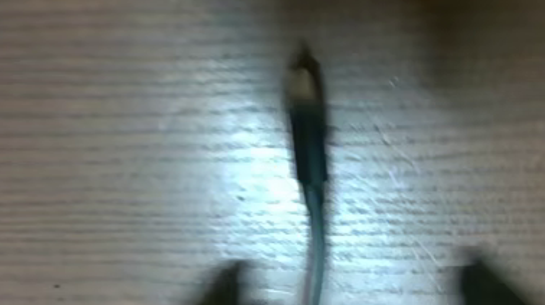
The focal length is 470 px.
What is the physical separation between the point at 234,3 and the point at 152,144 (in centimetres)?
4.6

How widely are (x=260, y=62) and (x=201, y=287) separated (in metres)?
0.078

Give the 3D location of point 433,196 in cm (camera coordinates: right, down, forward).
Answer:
(4.6, 1.3, 13.0)

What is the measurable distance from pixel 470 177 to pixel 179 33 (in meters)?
0.087

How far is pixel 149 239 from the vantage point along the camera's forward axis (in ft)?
0.494

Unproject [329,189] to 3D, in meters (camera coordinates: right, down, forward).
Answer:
(0.017, 0.010, 0.134)

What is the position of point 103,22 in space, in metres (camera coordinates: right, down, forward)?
(-0.042, -0.033, 0.121)

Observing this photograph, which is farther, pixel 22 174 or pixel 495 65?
pixel 22 174

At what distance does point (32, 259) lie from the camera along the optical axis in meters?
0.160

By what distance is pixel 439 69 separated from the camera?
0.374ft

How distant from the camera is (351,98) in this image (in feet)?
0.396

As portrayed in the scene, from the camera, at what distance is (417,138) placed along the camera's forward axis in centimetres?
12.3

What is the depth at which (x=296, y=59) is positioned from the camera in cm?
11.9

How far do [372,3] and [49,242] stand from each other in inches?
4.76

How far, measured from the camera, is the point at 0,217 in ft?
0.505

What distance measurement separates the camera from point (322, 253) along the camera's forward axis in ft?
0.473

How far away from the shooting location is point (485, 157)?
0.123 metres

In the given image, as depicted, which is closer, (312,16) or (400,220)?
(312,16)

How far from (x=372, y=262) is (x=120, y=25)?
9.8cm
